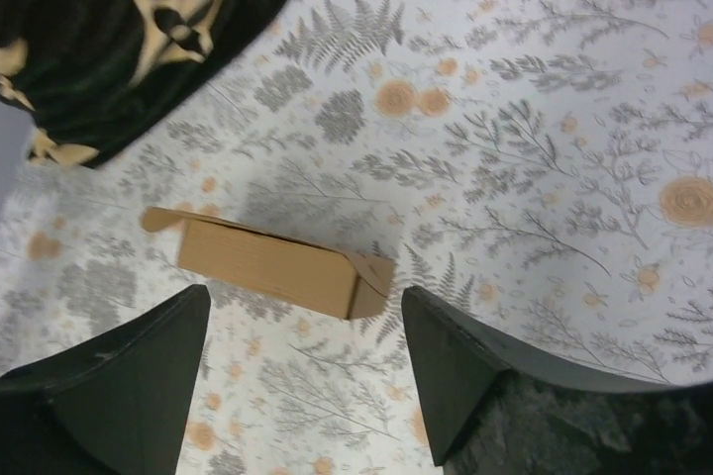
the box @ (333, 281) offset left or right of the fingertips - 2.1 centimetres right
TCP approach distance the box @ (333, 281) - 10.9 centimetres
